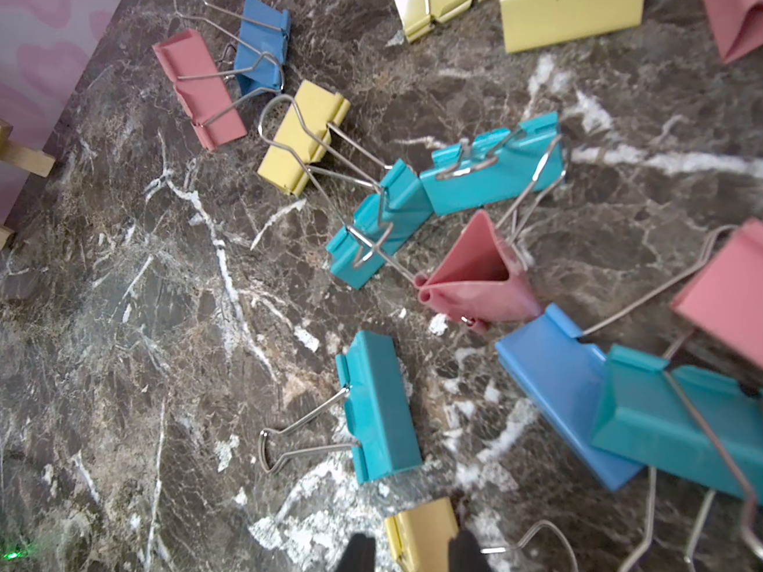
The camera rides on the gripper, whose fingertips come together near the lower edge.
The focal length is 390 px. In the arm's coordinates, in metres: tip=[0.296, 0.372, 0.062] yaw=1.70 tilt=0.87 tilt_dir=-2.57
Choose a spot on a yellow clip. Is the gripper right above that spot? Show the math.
Yellow clip: at (421, 516)
Where the gripper would land: (469, 527)
Gap right in the picture ≈ -0.011 m
Gap up in the picture ≈ 0.004 m
Picture right, in the arm's axes = (cos(yaw), sin(yaw)) = (cos(1.70), sin(1.70)) = (-0.129, 0.992)
Picture up, in the arm's axes = (-sin(yaw), cos(yaw)) = (-0.992, -0.129)
Move = gap right * picture right + gap up * picture up = -0.011 * (-0.129, 0.992) + 0.004 * (-0.992, -0.129) = (-0.003, -0.011) m
Goal = tip + move = (0.296, 0.372) + (-0.003, -0.011) = (0.293, 0.361) m
Length of the move = sqrt((-0.003)^2 + (-0.011)^2) = 0.011 m
Lined up (within 0.02 m)? 0.011 < 0.02, so yes
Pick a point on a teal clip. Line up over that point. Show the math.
Teal clip: at (383, 405)
Where the gripper would land: (469, 527)
Gap right in the picture ≈ -0.025 m
Gap up in the picture ≈ 0.039 m
Picture right, in the arm's axes = (cos(yaw), sin(yaw)) = (cos(1.70), sin(1.70)) = (-0.129, 0.992)
Picture up, in the arm's axes = (-sin(yaw), cos(yaw)) = (-0.992, -0.129)
Move = gap right * picture right + gap up * picture up = -0.025 * (-0.129, 0.992) + 0.039 * (-0.992, -0.129) = (-0.035, -0.030) m
Goal = tip + move = (0.296, 0.372) + (-0.035, -0.030) = (0.261, 0.342) m
Length of the move = sqrt((-0.035)^2 + (-0.030)^2) = 0.046 m
Lined up before moving (within 0.02 m)? 0.046 >= 0.02, so no
